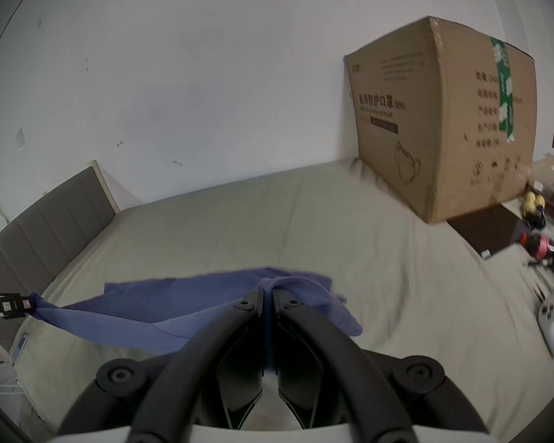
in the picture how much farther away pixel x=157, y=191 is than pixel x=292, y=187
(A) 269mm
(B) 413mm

A

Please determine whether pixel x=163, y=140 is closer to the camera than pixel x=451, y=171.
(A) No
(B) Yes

A

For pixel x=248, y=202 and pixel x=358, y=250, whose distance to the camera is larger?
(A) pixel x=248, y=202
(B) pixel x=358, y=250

A

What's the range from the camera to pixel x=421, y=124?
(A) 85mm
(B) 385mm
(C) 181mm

B

